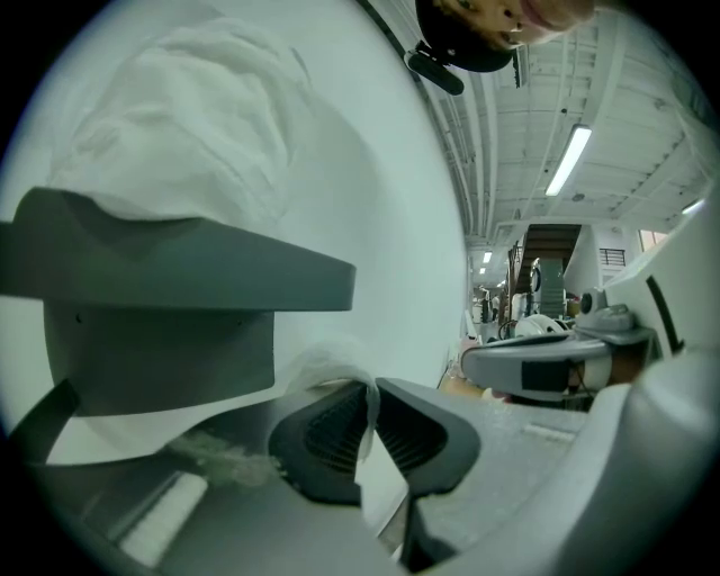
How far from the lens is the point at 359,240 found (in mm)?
228

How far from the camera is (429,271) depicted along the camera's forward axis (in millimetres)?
545

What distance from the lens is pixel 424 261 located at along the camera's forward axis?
1.651 feet

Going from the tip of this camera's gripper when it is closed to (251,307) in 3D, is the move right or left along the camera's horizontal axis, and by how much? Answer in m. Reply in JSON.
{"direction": "left", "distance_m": 0.036}

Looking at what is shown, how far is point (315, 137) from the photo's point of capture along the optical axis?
156 millimetres

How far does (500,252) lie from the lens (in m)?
3.580

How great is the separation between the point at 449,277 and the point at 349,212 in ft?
3.102

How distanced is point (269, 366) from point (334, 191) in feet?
0.647

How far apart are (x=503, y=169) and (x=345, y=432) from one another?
113.10 inches

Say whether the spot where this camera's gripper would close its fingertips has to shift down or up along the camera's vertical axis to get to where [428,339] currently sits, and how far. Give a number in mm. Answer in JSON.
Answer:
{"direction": "down", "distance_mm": 123}

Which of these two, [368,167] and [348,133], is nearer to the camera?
[348,133]

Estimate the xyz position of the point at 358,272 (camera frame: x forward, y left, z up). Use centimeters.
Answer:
(22.7, 0.5, 2.1)

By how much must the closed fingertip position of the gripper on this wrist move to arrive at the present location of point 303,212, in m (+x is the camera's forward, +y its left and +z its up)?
(0.044, 0.065, 0.128)

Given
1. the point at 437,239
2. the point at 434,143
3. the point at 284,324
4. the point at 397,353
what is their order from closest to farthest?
the point at 284,324 → the point at 397,353 → the point at 437,239 → the point at 434,143

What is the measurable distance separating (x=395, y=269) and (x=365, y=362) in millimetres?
181

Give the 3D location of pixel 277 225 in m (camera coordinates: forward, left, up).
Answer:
(0.138, 0.075, 0.056)

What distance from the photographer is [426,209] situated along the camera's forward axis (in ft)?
1.807

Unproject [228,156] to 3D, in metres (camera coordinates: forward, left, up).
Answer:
(0.089, 0.099, 0.098)

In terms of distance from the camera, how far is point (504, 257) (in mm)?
3625

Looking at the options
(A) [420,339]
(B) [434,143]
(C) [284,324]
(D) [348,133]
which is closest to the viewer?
(C) [284,324]

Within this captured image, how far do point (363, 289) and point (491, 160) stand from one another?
208.1 centimetres

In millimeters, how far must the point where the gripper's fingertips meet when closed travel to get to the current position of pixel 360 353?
129

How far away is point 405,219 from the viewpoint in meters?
0.372

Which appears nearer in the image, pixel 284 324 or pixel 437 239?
pixel 284 324

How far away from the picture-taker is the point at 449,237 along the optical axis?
3.313ft

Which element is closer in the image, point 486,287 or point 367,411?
point 367,411

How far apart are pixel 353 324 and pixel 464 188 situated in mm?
2401
